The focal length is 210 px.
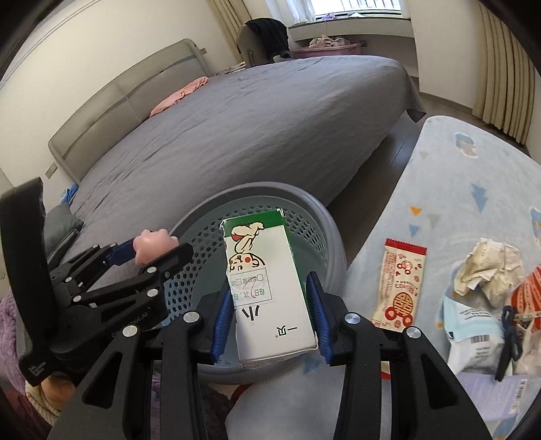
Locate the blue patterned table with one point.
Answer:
(450, 190)

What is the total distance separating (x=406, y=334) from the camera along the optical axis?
61 mm

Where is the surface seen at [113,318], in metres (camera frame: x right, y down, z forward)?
(-0.084, 0.046, 0.079)

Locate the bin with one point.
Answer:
[325, 244]

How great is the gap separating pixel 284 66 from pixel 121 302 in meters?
1.219

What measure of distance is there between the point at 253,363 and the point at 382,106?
2.687ft

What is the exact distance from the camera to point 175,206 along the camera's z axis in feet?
1.142

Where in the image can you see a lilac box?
(490, 393)

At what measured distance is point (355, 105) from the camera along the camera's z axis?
0.482m

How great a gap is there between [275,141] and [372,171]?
718 millimetres

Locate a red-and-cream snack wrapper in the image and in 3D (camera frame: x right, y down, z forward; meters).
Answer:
[401,284], at (0.114, 0.047, 0.153)

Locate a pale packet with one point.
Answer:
(473, 328)

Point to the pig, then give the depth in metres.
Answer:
[152,242], 0.156 metres

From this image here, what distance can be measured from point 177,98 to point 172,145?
146.0cm

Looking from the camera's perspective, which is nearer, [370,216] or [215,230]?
[215,230]

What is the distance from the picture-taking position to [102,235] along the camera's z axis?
1.264 ft

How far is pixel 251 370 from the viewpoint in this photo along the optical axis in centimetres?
14.8

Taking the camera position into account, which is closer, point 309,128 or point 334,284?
point 334,284

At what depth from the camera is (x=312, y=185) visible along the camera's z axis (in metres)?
0.499

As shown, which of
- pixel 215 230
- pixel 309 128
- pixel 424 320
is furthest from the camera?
pixel 309 128

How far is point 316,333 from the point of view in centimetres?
8.5

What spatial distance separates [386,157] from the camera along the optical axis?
93.6cm

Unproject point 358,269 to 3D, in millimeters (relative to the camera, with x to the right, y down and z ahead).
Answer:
(87, 39, 194)
